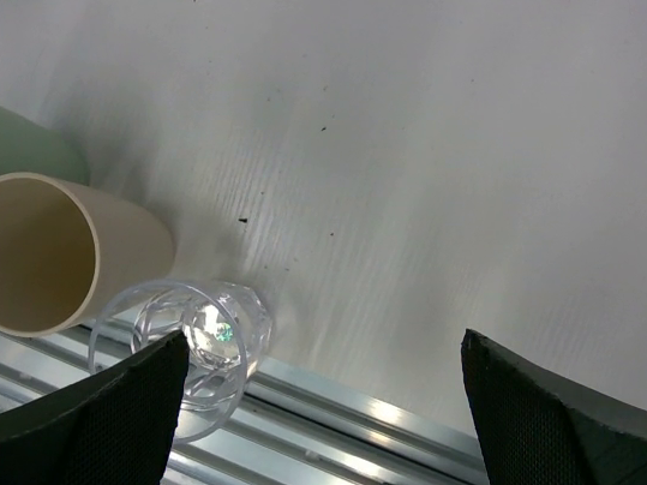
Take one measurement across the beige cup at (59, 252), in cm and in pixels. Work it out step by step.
True size ≈ 7.6 cm
Opposite edges: (13, 173), (95, 314)
Apparent size = √((95 - 13)² + (314 - 173)²) = 163 px
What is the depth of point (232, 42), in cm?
30.2
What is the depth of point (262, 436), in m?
0.324
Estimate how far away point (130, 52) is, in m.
0.311
